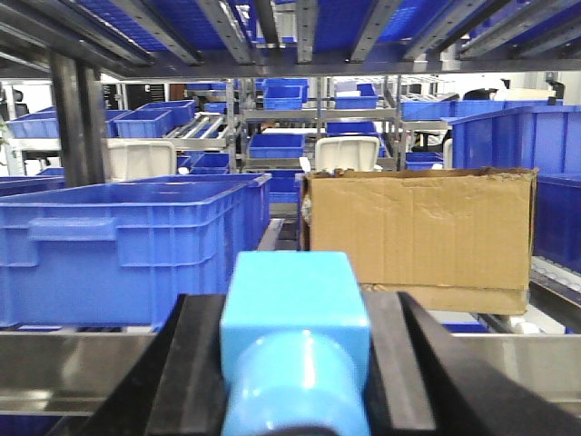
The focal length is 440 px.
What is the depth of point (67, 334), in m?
0.479
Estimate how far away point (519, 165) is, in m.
0.895
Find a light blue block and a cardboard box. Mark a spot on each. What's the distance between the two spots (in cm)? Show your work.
Light blue block: pixel (296, 363), depth ≈ 8.1 cm
Cardboard box: pixel (418, 232), depth ≈ 59.6 cm
Gap across the image ≈ 17.2 cm
Depth gap = 59.6 - 8.1 = 51.5 cm
Straight-line distance = √(gap across the image² + depth gap²) = √(17.2² + 51.5²) = 54.3 cm
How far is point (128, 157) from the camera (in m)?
2.491
